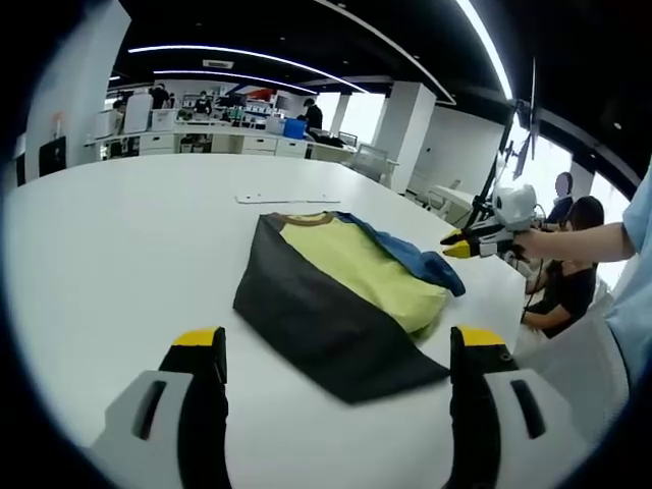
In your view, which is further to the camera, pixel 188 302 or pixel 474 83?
pixel 474 83

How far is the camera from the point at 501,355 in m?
0.062

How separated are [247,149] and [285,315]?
2304mm

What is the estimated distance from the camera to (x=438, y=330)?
25.8cm

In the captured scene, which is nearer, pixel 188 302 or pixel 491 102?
pixel 188 302

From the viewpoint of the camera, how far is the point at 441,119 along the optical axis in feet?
13.879

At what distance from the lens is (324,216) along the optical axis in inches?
18.73

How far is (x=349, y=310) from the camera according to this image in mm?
230

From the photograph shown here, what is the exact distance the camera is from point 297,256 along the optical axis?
0.314m

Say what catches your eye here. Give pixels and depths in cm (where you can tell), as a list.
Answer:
- round white table [122, 255]
- thin pale strip [288, 200]: 52.8 cm
- garment [336, 290]: 25.4 cm

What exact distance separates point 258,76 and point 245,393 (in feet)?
23.670

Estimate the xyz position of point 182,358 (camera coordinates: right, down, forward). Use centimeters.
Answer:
(-6.6, 5.1, 6.4)

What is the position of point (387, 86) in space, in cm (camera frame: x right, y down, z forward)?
(133.3, -394.7, 440.6)

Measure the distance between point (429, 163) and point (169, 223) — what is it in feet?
17.502

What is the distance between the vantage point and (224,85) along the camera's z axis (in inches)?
178.31

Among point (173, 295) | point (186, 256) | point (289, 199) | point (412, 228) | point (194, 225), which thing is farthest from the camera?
point (412, 228)

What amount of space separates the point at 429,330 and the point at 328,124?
22.394 ft

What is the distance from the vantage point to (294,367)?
173 mm
